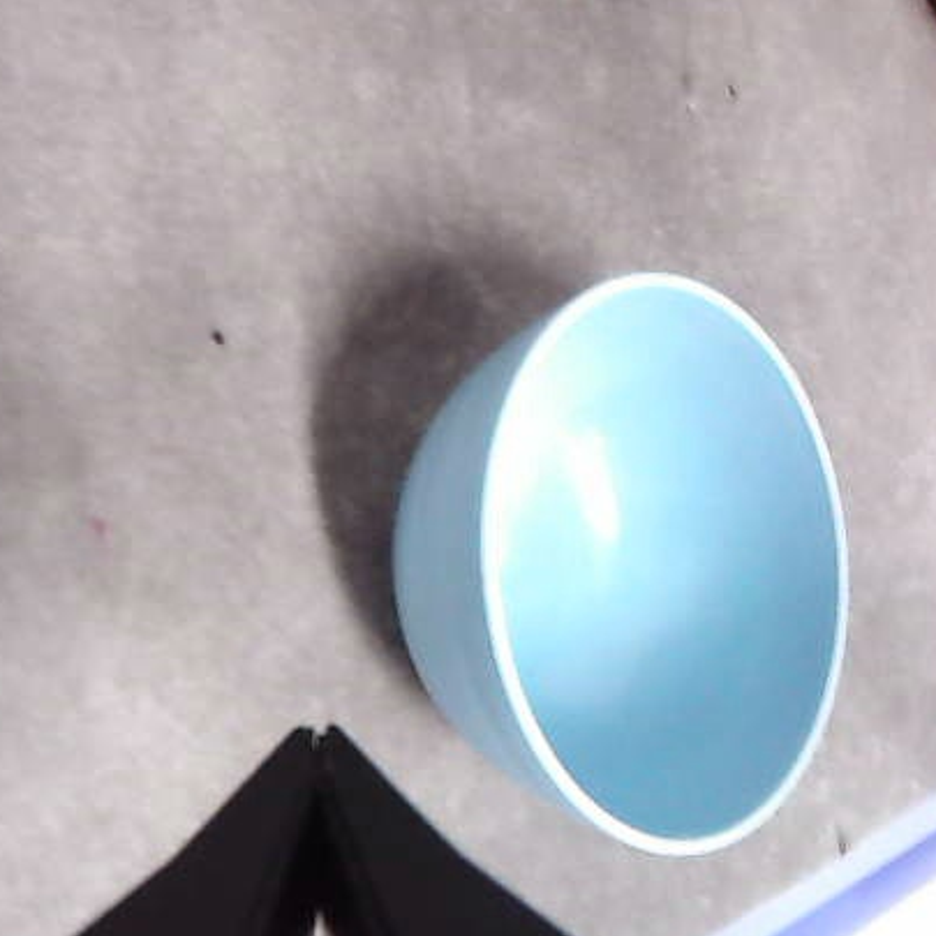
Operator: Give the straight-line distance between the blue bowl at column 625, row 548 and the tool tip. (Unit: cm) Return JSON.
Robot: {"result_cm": 18}
